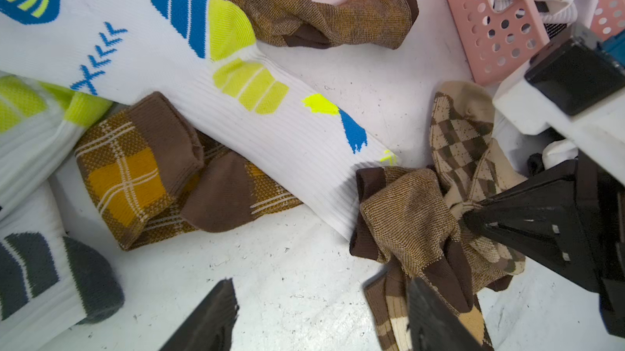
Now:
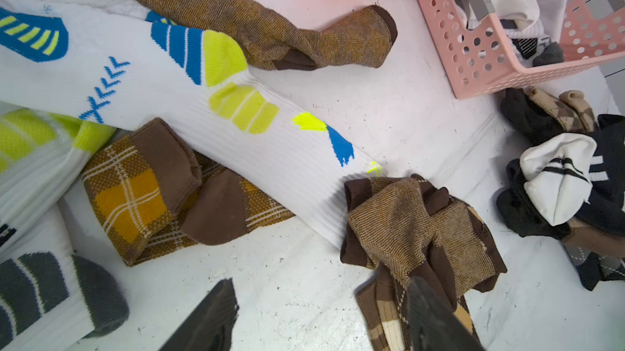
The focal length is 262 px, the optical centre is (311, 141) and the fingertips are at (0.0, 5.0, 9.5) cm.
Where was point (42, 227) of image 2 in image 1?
[30, 205]
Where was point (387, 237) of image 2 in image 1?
[402, 230]
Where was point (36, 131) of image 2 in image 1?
[23, 101]
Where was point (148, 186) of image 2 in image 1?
[145, 166]
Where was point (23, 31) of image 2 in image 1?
out of view
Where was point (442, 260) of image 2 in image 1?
[459, 256]
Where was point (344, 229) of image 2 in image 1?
[355, 220]
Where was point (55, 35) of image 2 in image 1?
out of view
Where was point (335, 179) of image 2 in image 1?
[346, 167]
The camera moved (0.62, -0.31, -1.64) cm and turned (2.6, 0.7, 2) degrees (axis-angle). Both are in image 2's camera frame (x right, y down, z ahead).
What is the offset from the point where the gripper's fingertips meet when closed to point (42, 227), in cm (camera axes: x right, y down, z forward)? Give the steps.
Match in image 1: (30, 205)
Lens distortion: small
With the camera's turn undone = (30, 205) rotated by (-2.6, -0.7, -2) degrees = (22, 229)
Shift in x = 22 - 42 = -20 px
Pixels from centre = 22 - 311 = -289 px
Depth = (focal length × move right - pixels from centre × move ahead) / shift = (262 × 0.62 - (-289) × (-1.64)) / (-20) = (162.44 - 473.96) / (-20) = -311.52 / (-20) = 15.6 cm
Right of the camera ≈ -16.1 cm
Down from the camera ≈ 4.8 cm
Offset = (right, down, depth) - fingertips = (-16.1, 4.8, 15.6) - (0.0, 5.0, 9.5) = (-16.1, -0.2, 6.1) cm
Between the fingers? no
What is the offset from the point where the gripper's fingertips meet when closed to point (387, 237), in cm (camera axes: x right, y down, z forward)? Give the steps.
Match in image 1: (402, 230)
Lens distortion: small
With the camera's turn undone = (402, 230) rotated by (-2.6, -0.7, -2) degrees = (403, 240)
Shift in x = 403 - 387 = 16 px
Pixels from centre = 403 - 311 = 92 px
Depth = (focal length × move right - pixels from centre × move ahead) / shift = (262 × 0.62 - 92 × (-1.64)) / 16 = (162.44 - (-150.88)) / 16 = 313.32 / 16 = 19.6 cm
Right of the camera ≈ 5.7 cm
Down from the camera ≈ 6.7 cm
Offset = (right, down, depth) - fingertips = (5.7, 6.7, 19.6) - (0.0, 5.0, 9.5) = (5.7, 1.7, 10.1) cm
Between the fingers? no
